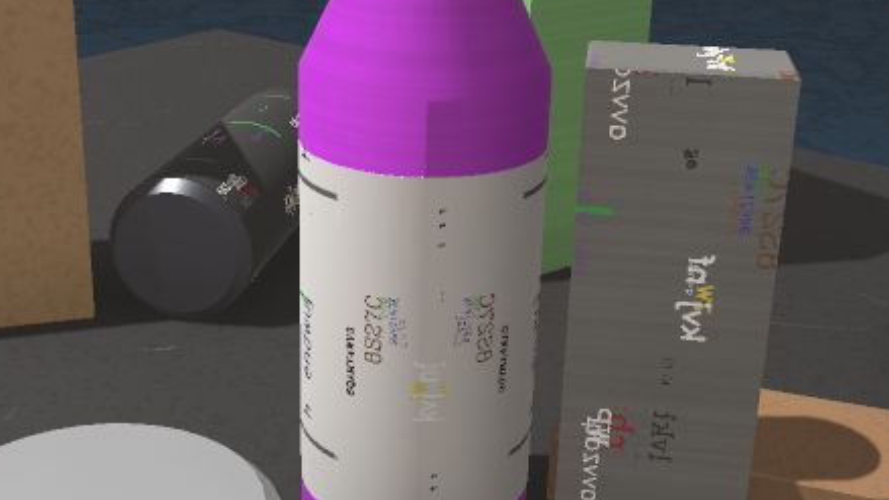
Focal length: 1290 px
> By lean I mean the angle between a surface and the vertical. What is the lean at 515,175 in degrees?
1 degree
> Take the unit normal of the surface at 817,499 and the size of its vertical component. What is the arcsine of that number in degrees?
0 degrees
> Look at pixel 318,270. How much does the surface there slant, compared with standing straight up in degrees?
0 degrees
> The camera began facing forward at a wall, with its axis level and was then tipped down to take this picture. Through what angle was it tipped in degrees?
22 degrees
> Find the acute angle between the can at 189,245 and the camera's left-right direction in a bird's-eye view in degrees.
79 degrees
